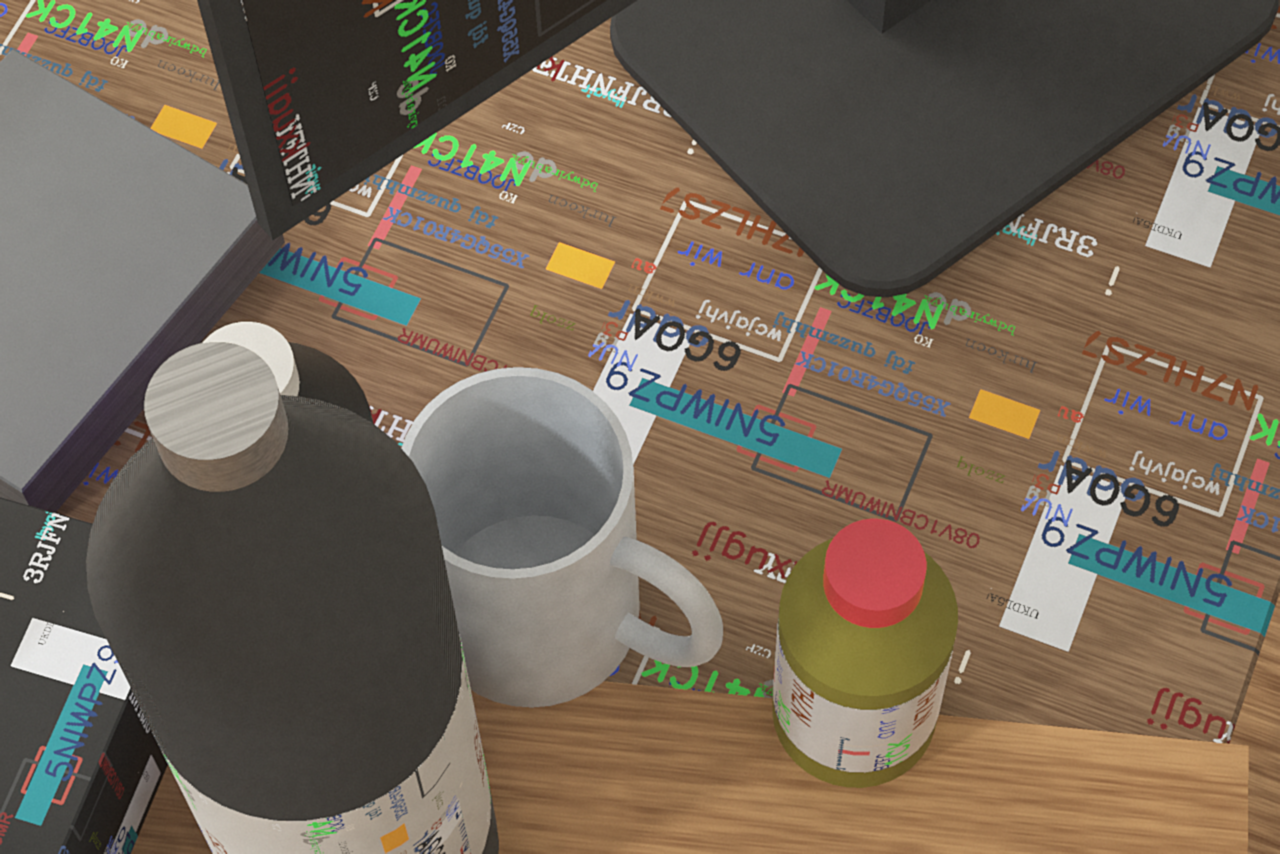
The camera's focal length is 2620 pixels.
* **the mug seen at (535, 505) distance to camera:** 905 millimeters.
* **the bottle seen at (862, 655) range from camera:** 789 millimeters.
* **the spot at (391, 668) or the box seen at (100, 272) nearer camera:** The spot at (391, 668).
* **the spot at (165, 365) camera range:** 590 millimeters.
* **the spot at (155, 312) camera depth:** 923 millimeters.
